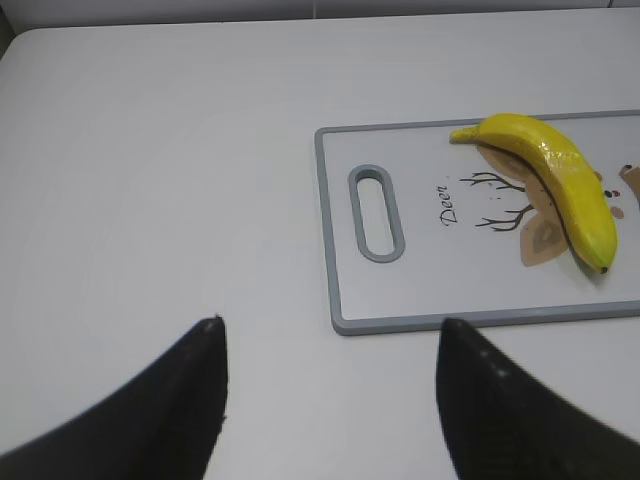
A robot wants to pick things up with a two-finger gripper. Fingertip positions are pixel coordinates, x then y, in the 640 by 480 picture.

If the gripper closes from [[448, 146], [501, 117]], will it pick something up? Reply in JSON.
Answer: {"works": false, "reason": "slips"}

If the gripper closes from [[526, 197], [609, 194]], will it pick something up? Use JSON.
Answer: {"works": true}

